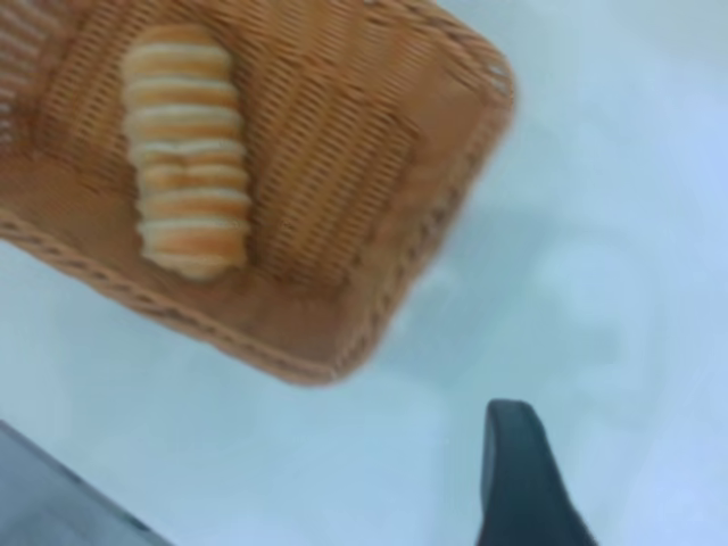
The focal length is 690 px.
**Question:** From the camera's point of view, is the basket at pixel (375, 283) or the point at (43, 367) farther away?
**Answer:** point at (43, 367)

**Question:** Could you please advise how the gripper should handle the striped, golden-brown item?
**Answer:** Please grip it gently across its narrower sides and lift it slowly, so that it isn't squashed.

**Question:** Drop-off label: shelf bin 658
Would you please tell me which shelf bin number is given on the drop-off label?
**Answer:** The drop-off label gives shelf bin 658.

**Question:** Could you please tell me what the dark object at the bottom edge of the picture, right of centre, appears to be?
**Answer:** It appears to be a finger of the gripper that the camera is mounted on.

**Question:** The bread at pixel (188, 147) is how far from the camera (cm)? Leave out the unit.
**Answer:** 37.8

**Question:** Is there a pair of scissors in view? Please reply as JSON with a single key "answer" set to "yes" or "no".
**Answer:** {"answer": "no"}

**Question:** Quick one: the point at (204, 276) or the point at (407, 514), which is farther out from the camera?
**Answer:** point at (407, 514)

